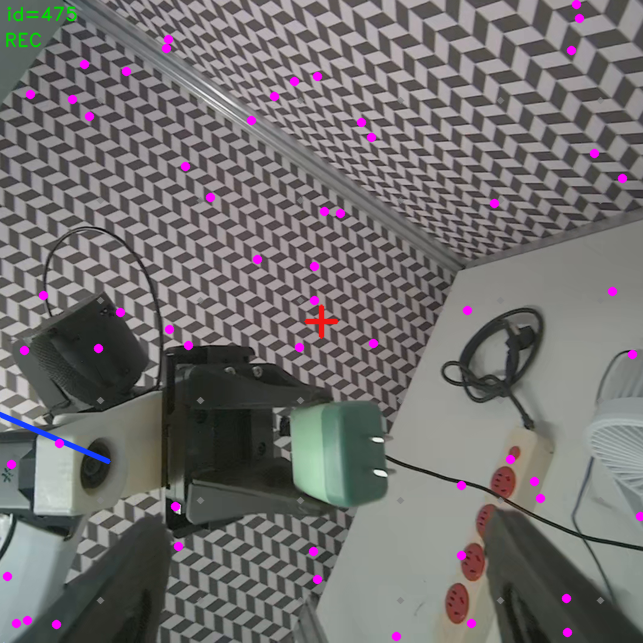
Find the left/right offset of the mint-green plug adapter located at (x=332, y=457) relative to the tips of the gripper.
Right 1.4 cm
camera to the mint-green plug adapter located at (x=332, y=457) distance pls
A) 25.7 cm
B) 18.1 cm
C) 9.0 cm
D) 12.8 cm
B) 18.1 cm
